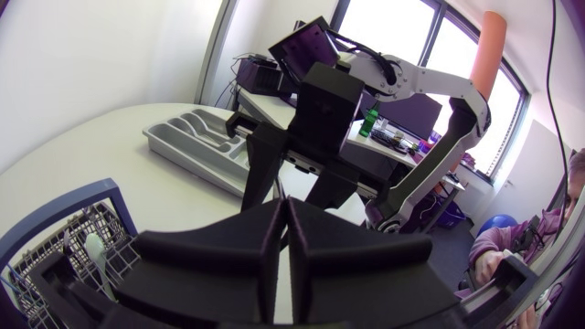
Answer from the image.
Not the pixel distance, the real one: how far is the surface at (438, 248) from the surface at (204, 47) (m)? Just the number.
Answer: 2.735
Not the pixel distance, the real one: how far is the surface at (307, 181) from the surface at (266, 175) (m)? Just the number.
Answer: 0.504
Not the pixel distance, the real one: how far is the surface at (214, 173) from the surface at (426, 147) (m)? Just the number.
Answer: 1.977
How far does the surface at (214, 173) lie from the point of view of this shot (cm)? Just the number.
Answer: 45.7
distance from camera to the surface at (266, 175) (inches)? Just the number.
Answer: 6.1
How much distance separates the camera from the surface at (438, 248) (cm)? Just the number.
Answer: 155.3
